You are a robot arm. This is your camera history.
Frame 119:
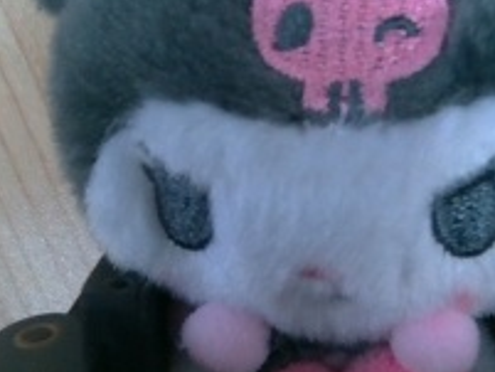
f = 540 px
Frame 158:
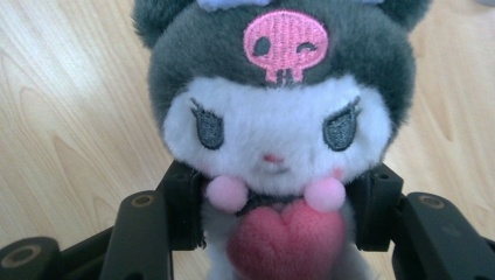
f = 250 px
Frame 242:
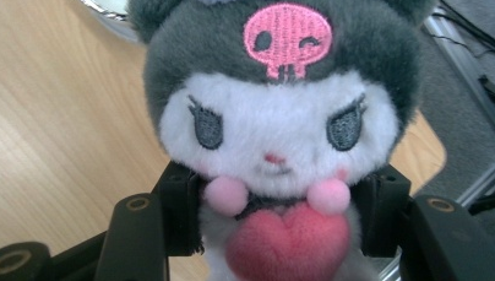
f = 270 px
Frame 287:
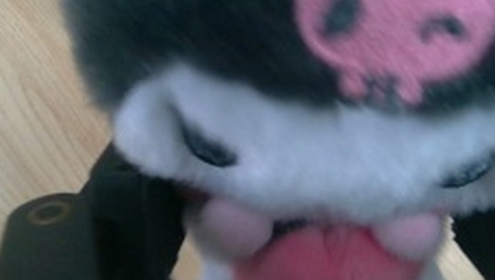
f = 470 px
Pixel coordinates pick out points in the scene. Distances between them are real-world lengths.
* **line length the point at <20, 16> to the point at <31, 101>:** 3 centimetres
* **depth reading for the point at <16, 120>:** 19 centimetres
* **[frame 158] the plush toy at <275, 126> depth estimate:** 6 centimetres
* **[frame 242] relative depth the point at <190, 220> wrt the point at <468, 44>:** -91 centimetres
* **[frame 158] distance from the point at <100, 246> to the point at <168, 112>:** 4 centimetres
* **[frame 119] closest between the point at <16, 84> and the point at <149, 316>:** The point at <149, 316>
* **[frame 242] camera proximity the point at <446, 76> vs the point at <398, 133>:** The point at <398, 133>
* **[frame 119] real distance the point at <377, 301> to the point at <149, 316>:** 3 centimetres
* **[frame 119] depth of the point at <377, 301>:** 7 centimetres
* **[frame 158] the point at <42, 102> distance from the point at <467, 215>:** 36 centimetres
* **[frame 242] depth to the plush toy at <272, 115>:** 6 centimetres
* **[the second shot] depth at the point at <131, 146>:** 20 centimetres
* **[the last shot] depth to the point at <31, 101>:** 19 centimetres
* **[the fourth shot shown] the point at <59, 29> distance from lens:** 19 centimetres
